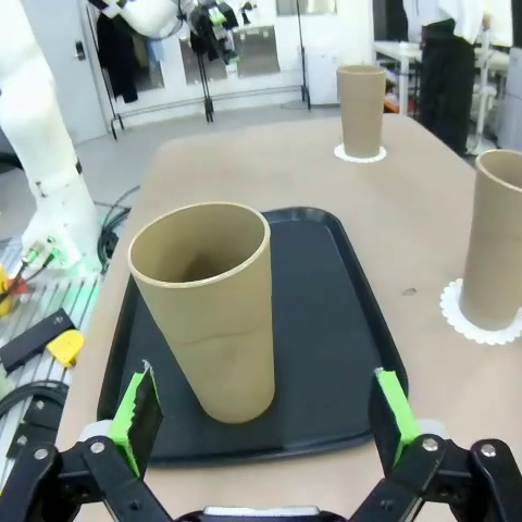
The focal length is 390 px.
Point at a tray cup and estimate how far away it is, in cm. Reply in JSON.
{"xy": [200, 261], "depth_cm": 28.3}
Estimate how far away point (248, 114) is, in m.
3.596
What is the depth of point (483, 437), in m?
0.258
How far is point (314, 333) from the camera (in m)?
0.370
